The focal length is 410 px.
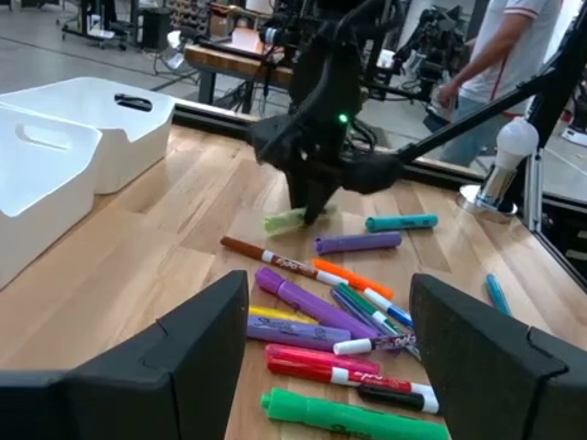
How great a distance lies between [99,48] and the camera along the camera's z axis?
481.4cm

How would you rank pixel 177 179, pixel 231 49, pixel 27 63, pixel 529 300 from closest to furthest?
pixel 529 300 < pixel 177 179 < pixel 231 49 < pixel 27 63

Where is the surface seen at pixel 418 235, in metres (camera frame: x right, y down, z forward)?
(0.169, 0.021, 0.551)

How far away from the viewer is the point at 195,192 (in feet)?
1.73

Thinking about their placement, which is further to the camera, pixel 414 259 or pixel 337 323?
pixel 414 259

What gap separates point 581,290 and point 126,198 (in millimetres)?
569

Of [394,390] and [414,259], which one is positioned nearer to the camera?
[394,390]

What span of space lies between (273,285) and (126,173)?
0.804ft

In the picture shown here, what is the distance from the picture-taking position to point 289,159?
42.6 cm

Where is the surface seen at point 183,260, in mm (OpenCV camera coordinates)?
(-105, 39, 391)

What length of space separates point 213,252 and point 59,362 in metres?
0.17

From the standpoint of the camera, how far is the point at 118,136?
438 millimetres

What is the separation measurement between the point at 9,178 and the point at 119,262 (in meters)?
0.18

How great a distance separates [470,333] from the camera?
0.252 feet

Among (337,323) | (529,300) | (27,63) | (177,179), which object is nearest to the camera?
(337,323)

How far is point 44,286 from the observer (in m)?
0.32

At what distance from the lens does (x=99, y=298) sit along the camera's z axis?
1.061 ft

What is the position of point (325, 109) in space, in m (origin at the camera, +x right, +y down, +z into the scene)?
(0.030, -0.104, 0.383)

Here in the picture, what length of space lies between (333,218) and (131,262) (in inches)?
10.48

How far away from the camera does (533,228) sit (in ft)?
2.15

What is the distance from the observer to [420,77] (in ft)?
5.93

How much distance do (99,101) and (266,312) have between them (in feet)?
1.46

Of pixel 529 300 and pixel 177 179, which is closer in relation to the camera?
pixel 529 300
